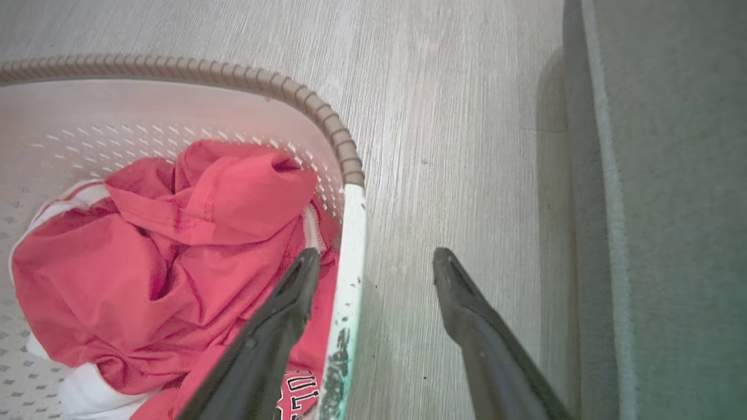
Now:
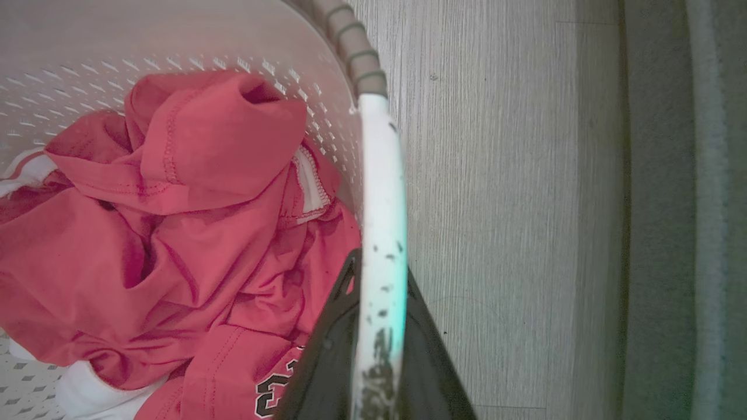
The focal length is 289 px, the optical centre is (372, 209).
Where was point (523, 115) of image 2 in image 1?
[494, 195]
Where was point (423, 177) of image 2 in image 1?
[412, 237]
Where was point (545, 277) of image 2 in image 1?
[513, 332]
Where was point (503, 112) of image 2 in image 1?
[478, 192]
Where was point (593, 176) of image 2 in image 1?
[552, 248]
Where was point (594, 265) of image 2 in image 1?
[556, 325]
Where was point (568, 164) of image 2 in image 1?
[530, 237]
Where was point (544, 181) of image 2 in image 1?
[511, 249]
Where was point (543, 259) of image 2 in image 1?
[511, 316]
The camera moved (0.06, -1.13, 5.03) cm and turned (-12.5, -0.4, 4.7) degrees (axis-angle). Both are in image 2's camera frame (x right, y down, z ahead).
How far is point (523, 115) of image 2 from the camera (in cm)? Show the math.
Same point in image 1: (494, 195)
Lens distortion: small
With the camera's turn undone = (494, 195) rotated by (12.5, 0.4, -4.7) degrees = (497, 119)
Parallax in x = 497 - 523 = -26 px
Pixels from centre = 497 - 372 = 125 px
Depth = (focal length · move right - pixels from centre · move ahead) / parallax = (289 · 0.06 - 125 · 5.03) / (-26) = (17.34 - 628.75) / (-26) = -611.41 / (-26) = 23.5 cm
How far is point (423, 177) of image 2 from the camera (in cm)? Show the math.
Same point in image 1: (412, 237)
Lens distortion: small
With the camera's turn undone = (412, 237) rotated by (12.5, 0.4, -4.7) degrees = (414, 170)
Parallax in x = 414 - 423 = -9 px, too small to triangulate
Depth by eye ≈ 23.4 cm
